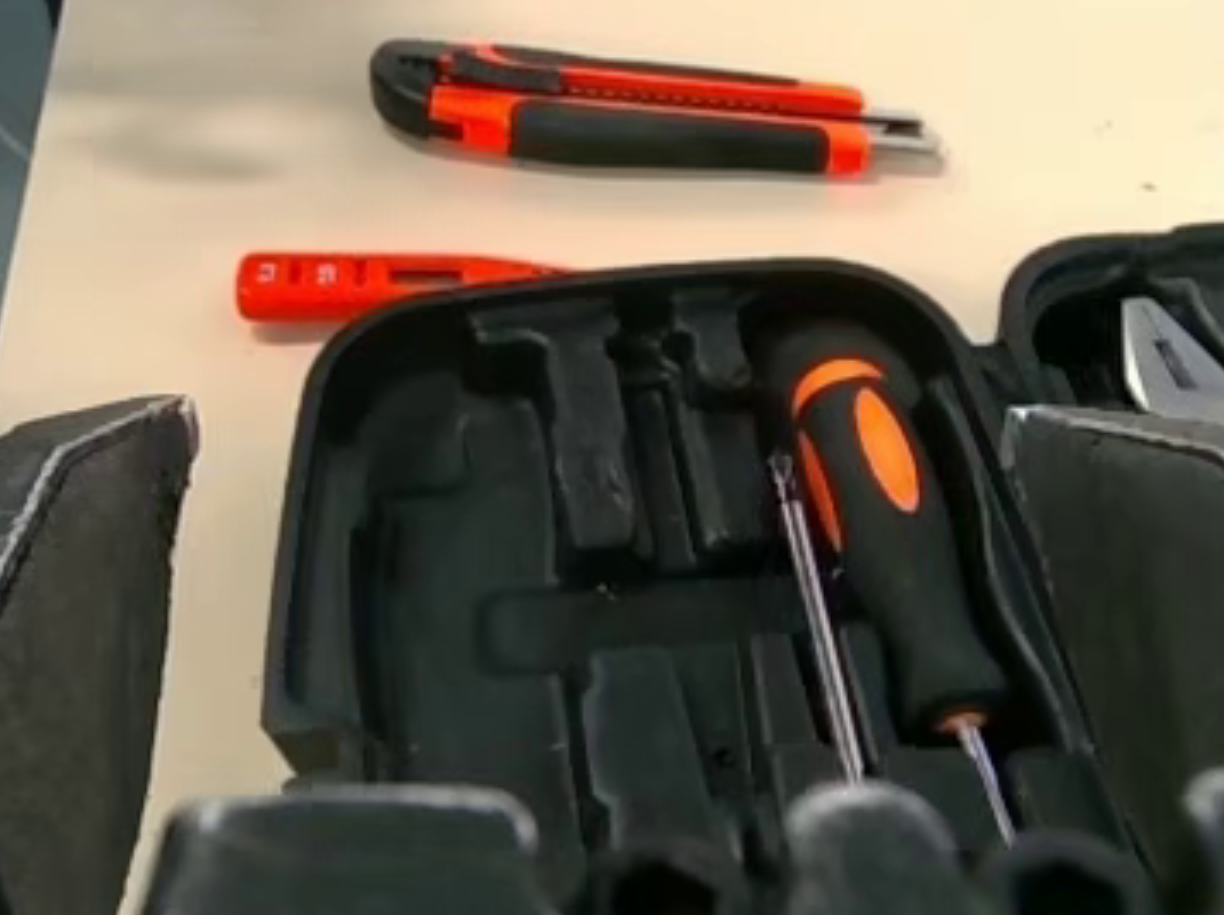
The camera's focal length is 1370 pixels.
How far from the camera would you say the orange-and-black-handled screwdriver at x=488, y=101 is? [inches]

14.5 in.

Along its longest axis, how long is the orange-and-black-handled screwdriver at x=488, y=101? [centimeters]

15.4 cm.

